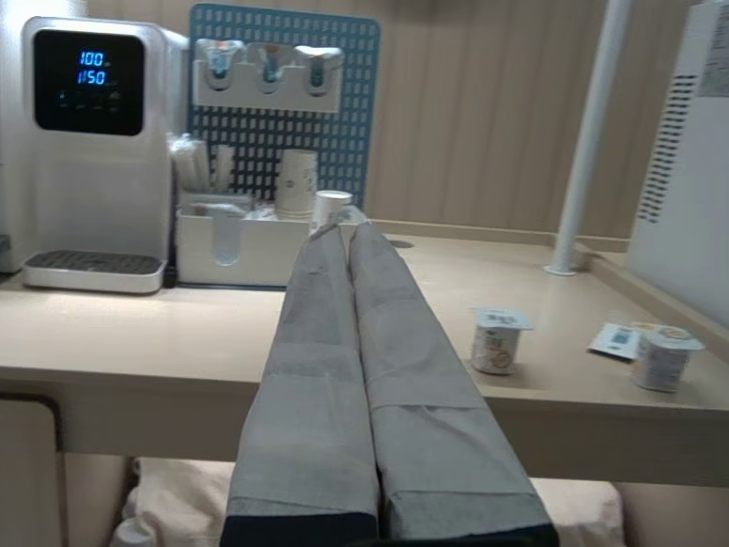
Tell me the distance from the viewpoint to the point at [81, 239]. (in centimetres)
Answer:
around 87.1 cm
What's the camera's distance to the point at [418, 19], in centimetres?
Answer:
around 120.2 cm
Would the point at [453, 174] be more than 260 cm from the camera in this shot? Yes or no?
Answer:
no
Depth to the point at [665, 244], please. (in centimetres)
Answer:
around 104.7 cm
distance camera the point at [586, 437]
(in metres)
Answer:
around 0.700 m
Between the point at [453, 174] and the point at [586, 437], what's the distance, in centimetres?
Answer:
around 72.5 cm
